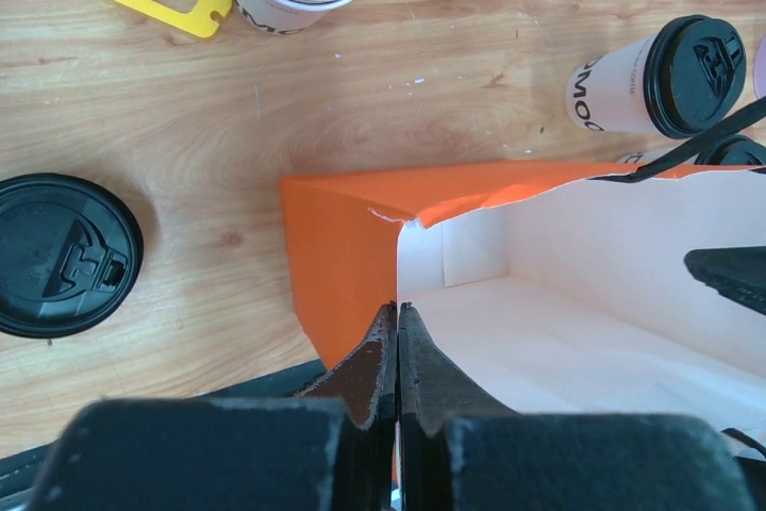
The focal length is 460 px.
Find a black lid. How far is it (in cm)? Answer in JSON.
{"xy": [42, 236], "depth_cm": 26.4}
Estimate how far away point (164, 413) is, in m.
0.033
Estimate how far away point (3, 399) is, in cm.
31.1
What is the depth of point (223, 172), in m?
0.338
